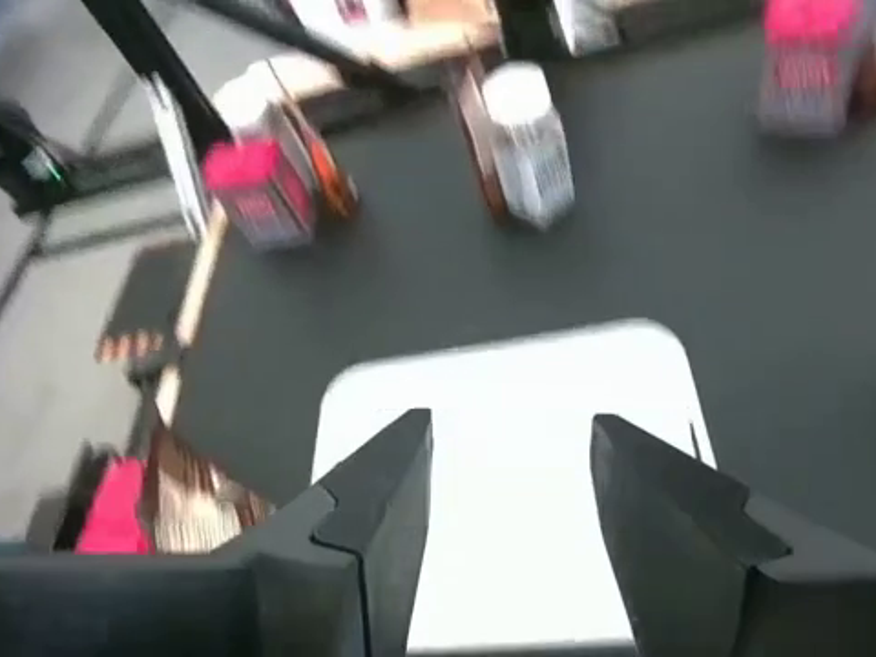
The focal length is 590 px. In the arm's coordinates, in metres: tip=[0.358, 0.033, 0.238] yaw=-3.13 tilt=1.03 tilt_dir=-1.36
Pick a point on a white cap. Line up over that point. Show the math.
White cap: pixel (517, 97)
Where the gripper would land: (636, 642)
Gap right in the picture ≈ -0.017 m
Gap up in the picture ≈ 0.323 m
Picture right, in the arm's axes = (cos(yaw), sin(yaw)) = (cos(-3.13), sin(-3.13)) = (-1.000, -0.012)
Picture up, in the arm's axes = (-sin(yaw), cos(yaw)) = (0.012, -1.000)
Move = gap right × picture right + gap up × picture up = -0.017 × (-1.000, -0.012) + 0.323 × (0.012, -1.000) = (0.021, -0.323) m
Goal = tip + move = (0.358, 0.033) + (0.021, -0.323) = (0.379, -0.290) m
Distance to move = √(0.021² + (-0.323)²) = 0.324 m
Lined up before the move (within 0.02 m)? 0.324 ≥ 0.02, so no
